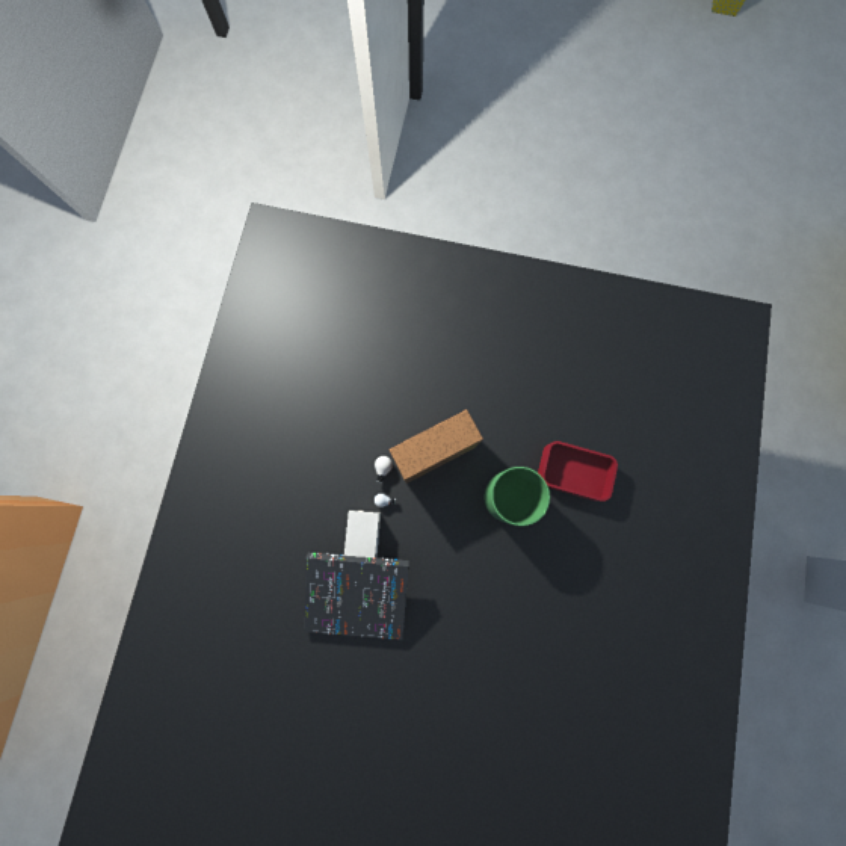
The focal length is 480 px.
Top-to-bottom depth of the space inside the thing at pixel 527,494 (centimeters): 9.8
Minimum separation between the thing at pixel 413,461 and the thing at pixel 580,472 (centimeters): 12.3
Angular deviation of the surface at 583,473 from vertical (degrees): 90
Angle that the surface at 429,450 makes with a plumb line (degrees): 90
